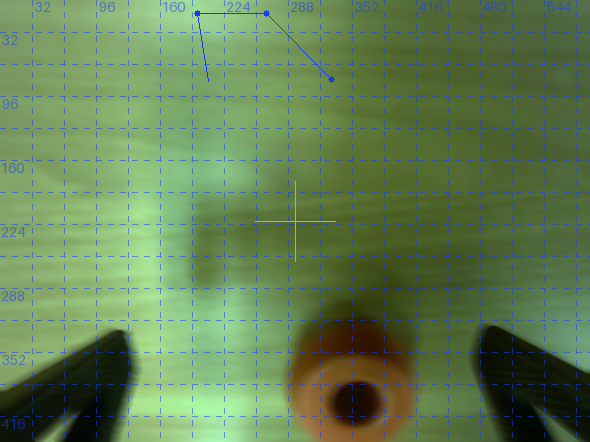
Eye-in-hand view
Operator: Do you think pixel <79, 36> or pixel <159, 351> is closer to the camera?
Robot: pixel <79, 36>
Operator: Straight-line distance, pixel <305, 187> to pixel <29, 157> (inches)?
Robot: Looks like 3 inches.
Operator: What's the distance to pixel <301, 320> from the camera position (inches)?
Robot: About 5 inches from the camera.
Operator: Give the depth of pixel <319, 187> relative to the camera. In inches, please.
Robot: The depth is 5 inches.
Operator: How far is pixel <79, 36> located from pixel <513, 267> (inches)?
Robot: About 6 inches.
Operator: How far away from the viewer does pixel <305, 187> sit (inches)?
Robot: Looks like 5 inches.
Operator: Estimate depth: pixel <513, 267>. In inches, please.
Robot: The depth is 5 inches.
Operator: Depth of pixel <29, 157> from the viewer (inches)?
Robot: I'd say 4 inches.
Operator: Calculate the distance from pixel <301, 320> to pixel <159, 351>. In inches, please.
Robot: About 2 inches apart.
